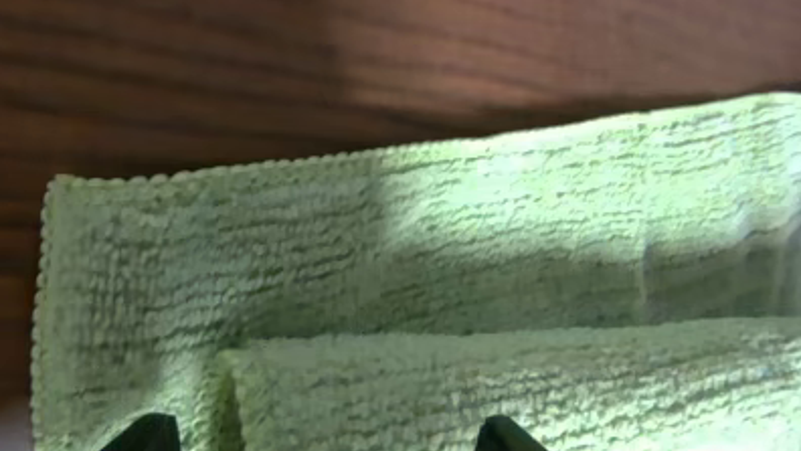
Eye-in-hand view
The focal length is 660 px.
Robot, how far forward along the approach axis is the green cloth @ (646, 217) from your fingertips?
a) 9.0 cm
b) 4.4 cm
a
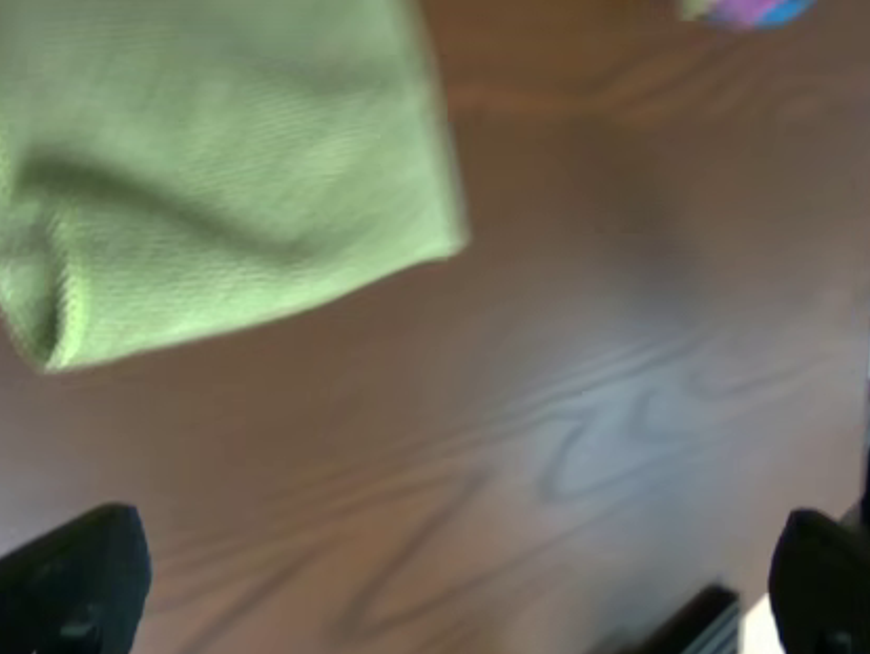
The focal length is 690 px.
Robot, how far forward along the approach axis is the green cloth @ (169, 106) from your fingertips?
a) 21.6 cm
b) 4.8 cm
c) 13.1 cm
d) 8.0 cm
c
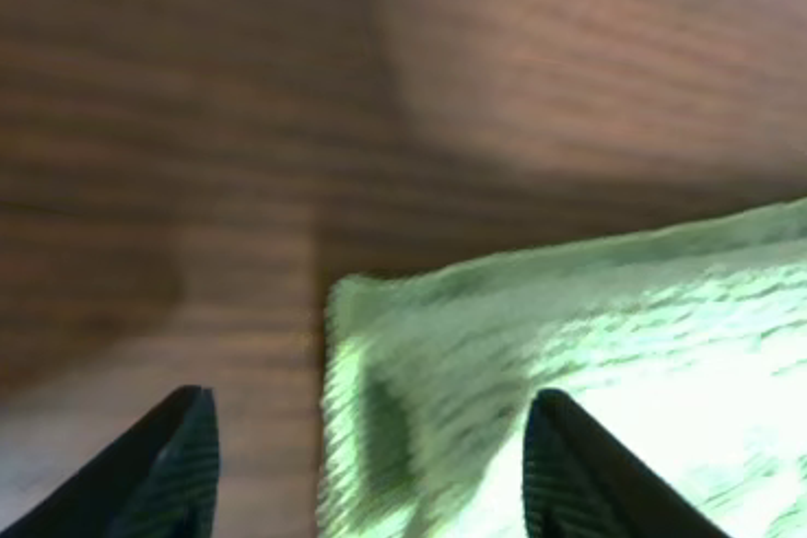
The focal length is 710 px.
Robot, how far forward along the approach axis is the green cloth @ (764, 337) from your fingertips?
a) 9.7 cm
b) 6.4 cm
b
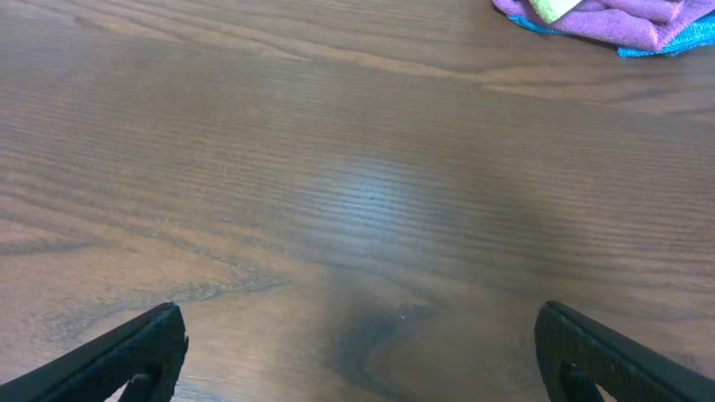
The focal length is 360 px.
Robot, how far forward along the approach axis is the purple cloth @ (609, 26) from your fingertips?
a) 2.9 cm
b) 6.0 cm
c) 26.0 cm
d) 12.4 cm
c
